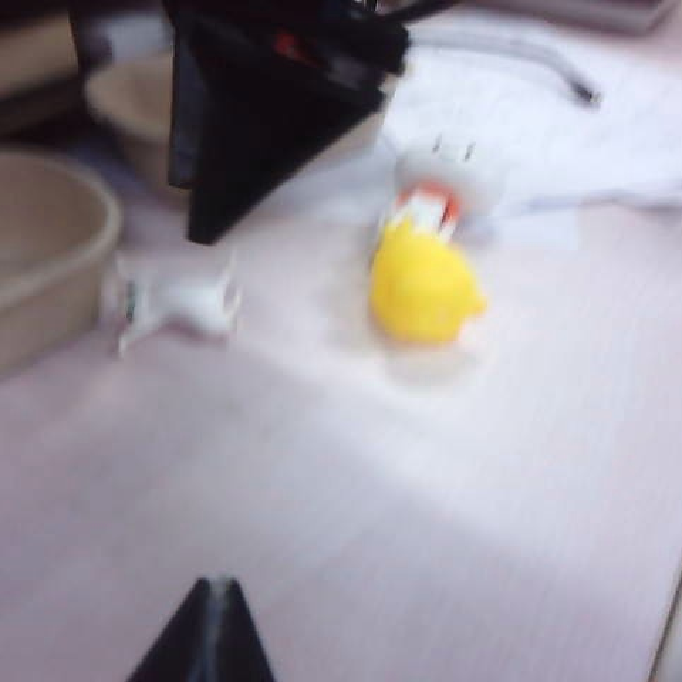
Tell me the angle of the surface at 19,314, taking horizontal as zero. 73 degrees
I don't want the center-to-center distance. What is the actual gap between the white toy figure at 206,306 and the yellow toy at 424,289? 5.8 centimetres
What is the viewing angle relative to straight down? 48 degrees
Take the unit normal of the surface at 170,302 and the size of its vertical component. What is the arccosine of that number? 0 degrees
